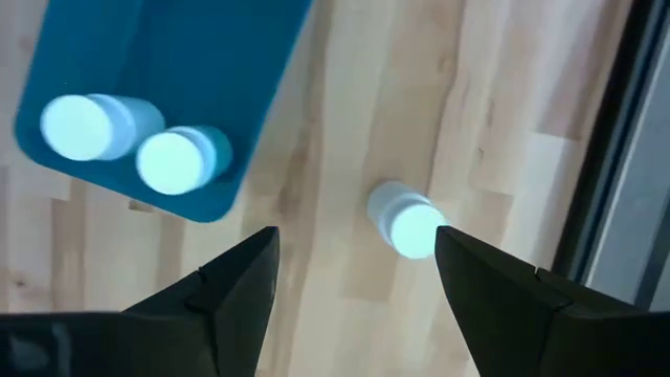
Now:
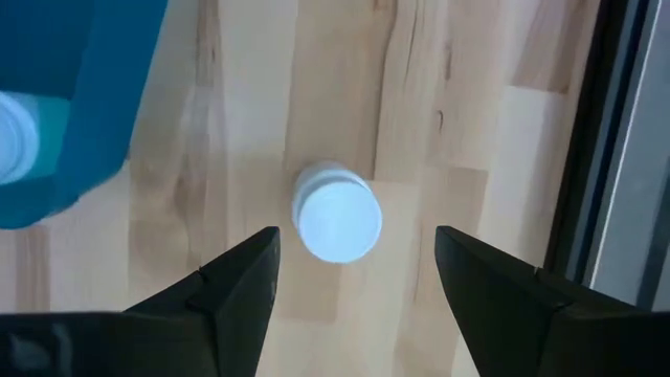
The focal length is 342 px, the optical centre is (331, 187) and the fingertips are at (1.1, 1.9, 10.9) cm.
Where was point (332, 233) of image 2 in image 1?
[401, 232]
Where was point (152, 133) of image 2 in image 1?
[267, 154]
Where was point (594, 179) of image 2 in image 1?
[597, 200]
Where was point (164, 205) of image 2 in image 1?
[270, 207]
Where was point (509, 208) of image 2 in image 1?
[528, 225]
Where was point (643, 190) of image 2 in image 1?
[643, 206]
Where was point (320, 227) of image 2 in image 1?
[392, 228]
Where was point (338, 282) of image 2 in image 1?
[395, 271]
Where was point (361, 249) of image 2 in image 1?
[423, 249]
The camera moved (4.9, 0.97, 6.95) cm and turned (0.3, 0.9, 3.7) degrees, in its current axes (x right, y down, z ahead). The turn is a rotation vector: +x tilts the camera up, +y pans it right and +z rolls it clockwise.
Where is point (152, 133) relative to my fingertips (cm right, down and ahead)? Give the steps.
In image 1: (267, 154)
Lens distortion: small
With the camera's turn undone = (267, 154) rotated by (-0.3, -0.9, -3.7) degrees = (260, 160)
Shift in x = 260 − 152 = 108 px
Pixels from centre = 260 − 331 = -71 px
Depth = (focal length × move right − pixels from centre × move ahead) ÷ shift = (342 × 4.9 − (-71) × 6.95) ÷ 108 = (1675.8 − (-493.45)) ÷ 108 = 2169.25 ÷ 108 = 20.1 cm
Right of the camera = (x − centre x) × depth ÷ focal length = (152 − 331) × 20.1 ÷ 342 = -10.5 cm
Down from the camera = (y − centre y) × depth ÷ focal length = (133 − 187) × 20.1 ÷ 342 = -3.2 cm
From the fingertips = (right, down, depth) − fingertips = (-10.5, -3.2, 20.1) − (1.1, 1.9, 10.9) = (-11.6, -5.1, 9.2) cm
Would the fingertips close on that exact spot? no
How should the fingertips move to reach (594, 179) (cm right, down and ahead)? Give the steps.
In image 1: (597, 200)
Lens distortion: small, but the point shifts too little to triangulate reliably
Depth by eye ≈ 21.0 cm
Right of the camera ≈ 16.3 cm
Down from the camera ≈ -0.5 cm
From the fingertips = (right, down, depth) − fingertips = (16.3, -0.5, 21.0) − (1.1, 1.9, 10.9) = (15.2, -2.4, 10.1) cm
Would the fingertips close on that exact spot? no
